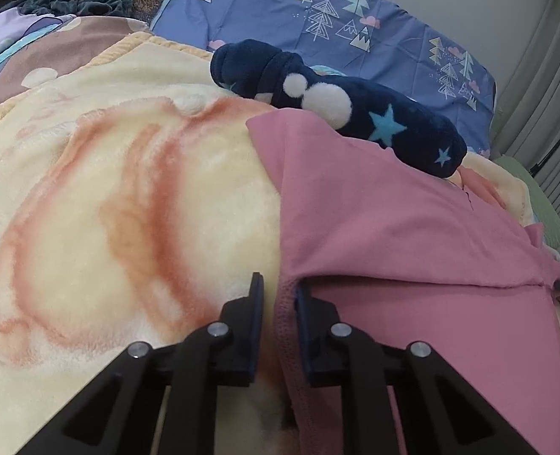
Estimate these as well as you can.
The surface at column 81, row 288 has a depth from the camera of 9 centimeters.
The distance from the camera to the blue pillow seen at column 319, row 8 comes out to 67 centimeters.
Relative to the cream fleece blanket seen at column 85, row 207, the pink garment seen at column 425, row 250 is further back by 6 centimeters.
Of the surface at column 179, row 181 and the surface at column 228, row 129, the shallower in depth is the surface at column 179, row 181.
